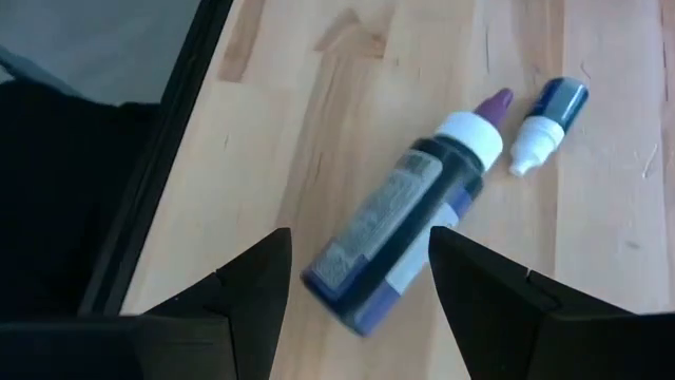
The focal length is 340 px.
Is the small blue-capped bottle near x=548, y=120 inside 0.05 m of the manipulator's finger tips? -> No
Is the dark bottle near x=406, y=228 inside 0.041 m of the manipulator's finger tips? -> Yes
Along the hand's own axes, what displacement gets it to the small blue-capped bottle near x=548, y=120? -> 0.081 m to the right; 0.031 m up; 0.051 m forward
